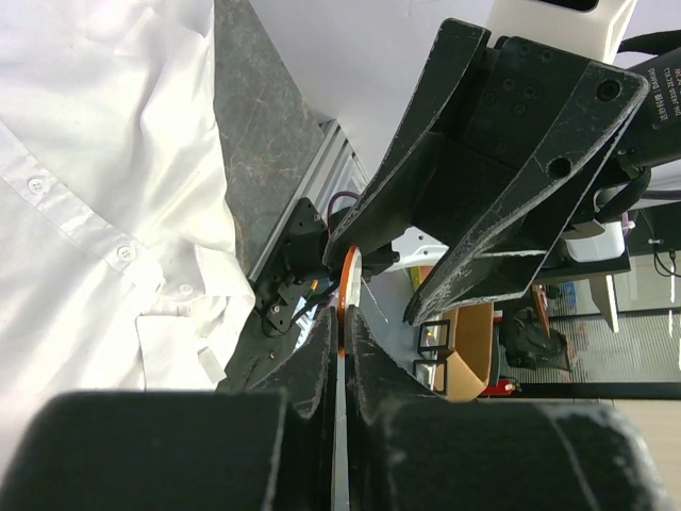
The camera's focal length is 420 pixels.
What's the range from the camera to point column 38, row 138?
31.3 centimetres.

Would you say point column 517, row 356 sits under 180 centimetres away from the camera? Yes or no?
No.

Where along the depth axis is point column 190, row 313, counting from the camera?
39.1 centimetres.

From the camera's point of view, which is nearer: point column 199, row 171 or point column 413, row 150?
Point column 413, row 150.

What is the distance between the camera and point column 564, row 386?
348.8 centimetres.

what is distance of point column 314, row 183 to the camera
65.4 centimetres.

